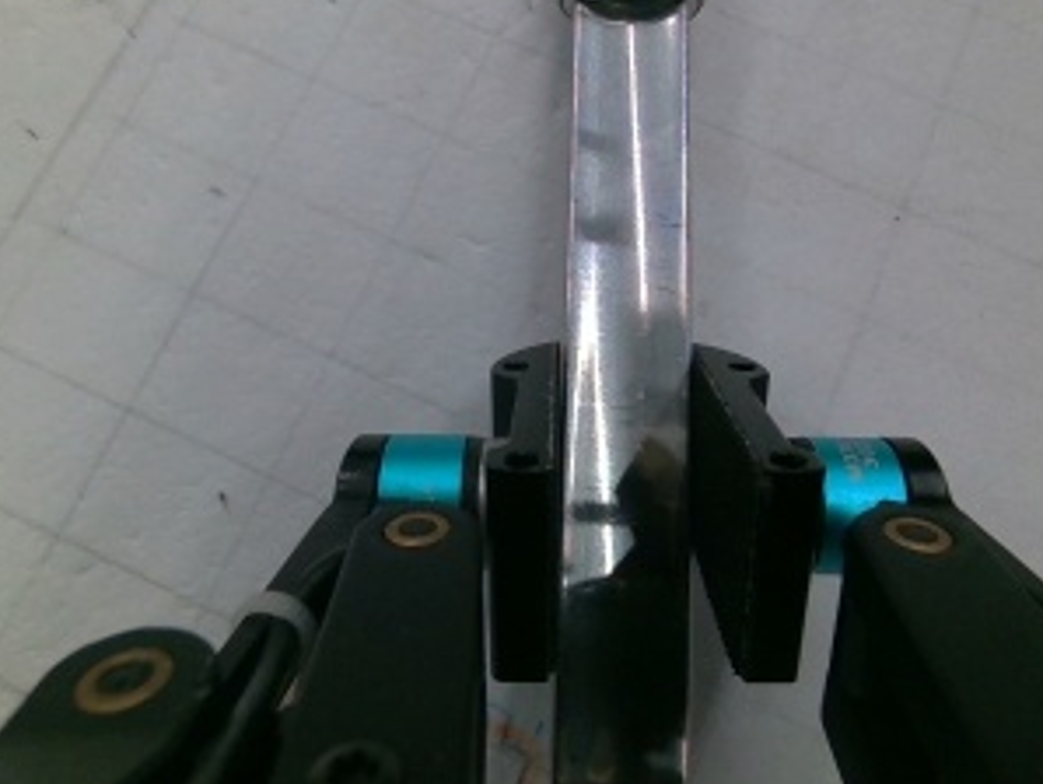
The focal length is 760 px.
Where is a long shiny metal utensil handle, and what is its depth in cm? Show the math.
Position in the image: (624, 565)
Edge pixels: (570, 381), (685, 381)
Apparent size = 685 − 570 = 115 px
Real size ≈ 1.4 cm
Depth = focal length × real size / apparent size = 760 × 1.4 / 115 = 9.3 cm
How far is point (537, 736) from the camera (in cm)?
8.7
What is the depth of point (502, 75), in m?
0.12
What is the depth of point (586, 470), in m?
0.09
